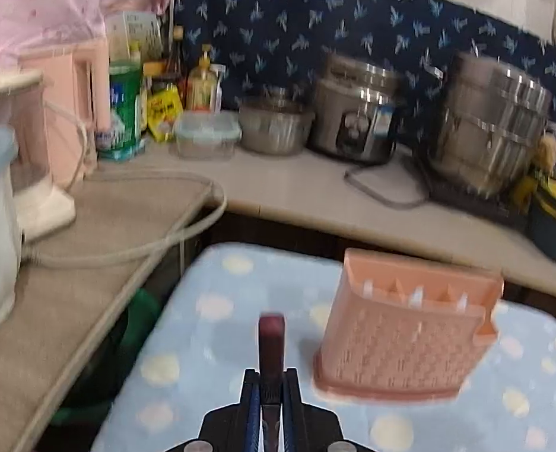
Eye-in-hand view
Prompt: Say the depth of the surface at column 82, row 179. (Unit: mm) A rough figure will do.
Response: It's roughly 593 millimeters from the lens.

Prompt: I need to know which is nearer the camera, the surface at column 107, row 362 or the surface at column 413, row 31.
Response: It's the surface at column 107, row 362.

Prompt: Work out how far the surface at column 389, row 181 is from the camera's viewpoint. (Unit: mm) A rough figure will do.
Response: It's roughly 867 millimeters from the lens.

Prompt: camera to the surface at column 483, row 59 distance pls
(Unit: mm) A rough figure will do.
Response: Depth: 669 millimeters.

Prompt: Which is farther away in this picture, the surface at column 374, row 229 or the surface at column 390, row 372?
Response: Probably the surface at column 374, row 229.

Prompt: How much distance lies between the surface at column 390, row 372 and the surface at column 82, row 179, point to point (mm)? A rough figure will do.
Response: About 586 millimeters.

